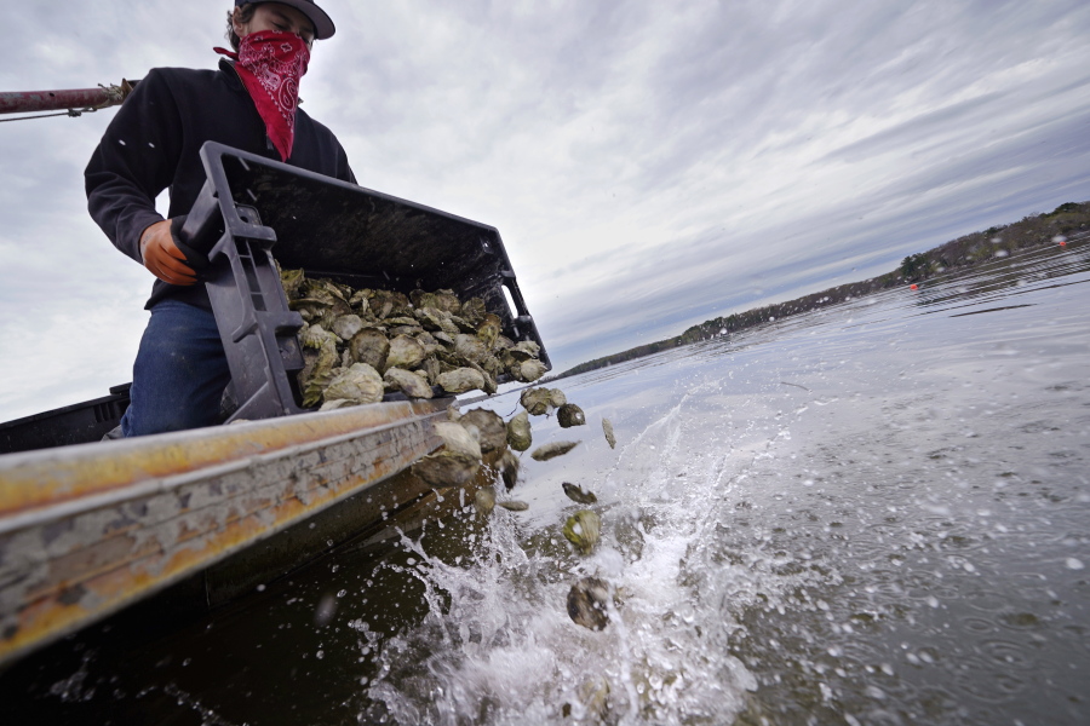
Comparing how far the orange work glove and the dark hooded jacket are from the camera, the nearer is the orange work glove.
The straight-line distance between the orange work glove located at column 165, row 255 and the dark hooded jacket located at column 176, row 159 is 0.377 m.
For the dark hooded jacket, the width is 0.499 m.
